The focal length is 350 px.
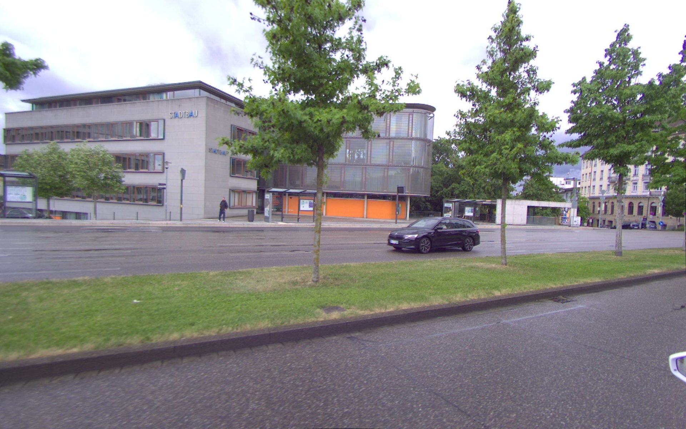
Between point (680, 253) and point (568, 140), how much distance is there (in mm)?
5971

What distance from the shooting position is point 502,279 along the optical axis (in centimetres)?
738

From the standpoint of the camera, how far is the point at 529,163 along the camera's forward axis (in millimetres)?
9264

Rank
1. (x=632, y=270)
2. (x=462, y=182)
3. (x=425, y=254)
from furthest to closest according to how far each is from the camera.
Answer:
(x=462, y=182) → (x=425, y=254) → (x=632, y=270)

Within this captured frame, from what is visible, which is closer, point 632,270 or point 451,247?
point 632,270

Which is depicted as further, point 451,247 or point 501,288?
point 451,247

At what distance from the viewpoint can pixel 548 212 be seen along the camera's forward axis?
59383mm

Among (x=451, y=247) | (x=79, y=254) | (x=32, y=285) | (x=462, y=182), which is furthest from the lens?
(x=462, y=182)

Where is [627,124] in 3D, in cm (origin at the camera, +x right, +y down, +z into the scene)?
(991, -312, 1236)

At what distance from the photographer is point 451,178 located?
57065mm

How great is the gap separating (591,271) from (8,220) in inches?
1051

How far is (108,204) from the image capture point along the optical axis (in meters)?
38.5

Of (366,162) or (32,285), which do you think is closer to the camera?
(32,285)

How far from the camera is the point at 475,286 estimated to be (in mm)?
6656

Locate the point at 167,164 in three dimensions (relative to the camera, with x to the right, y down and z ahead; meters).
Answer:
(-17.76, -5.02, 35.13)

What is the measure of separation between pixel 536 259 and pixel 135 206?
3823cm

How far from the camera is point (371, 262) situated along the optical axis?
386 inches

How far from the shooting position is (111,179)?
2839 cm

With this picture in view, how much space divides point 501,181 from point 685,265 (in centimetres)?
612

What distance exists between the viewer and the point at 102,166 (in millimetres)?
27543

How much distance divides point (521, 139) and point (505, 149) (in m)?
0.44

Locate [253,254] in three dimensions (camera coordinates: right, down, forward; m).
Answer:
(-3.09, 1.19, 11.86)

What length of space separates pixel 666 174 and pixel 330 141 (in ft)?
57.2
